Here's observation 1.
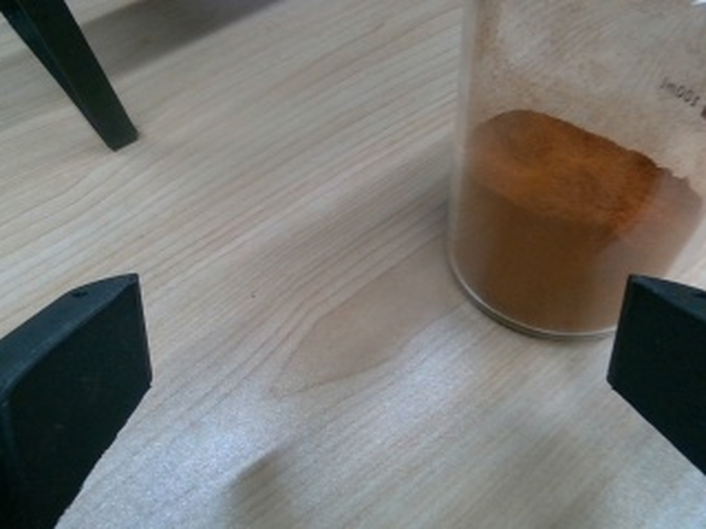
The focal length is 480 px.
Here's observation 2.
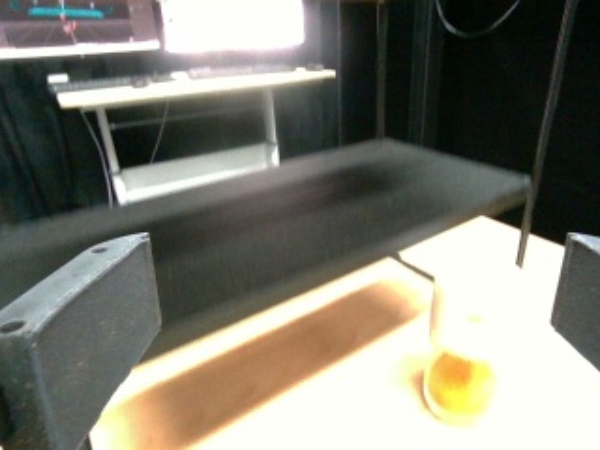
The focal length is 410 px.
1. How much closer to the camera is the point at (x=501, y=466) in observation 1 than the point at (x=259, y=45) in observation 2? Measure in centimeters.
179.5 centimetres
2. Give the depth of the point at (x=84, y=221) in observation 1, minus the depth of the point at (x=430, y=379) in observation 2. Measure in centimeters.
-9.6 centimetres
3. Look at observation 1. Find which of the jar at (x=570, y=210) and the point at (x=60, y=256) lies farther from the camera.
the point at (x=60, y=256)
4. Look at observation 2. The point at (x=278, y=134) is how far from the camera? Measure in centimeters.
198.5 centimetres
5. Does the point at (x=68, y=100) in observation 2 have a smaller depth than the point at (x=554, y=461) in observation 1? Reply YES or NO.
NO
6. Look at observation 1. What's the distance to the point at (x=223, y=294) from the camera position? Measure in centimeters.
14.1 centimetres
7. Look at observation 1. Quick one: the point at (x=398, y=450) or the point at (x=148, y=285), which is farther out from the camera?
the point at (x=148, y=285)
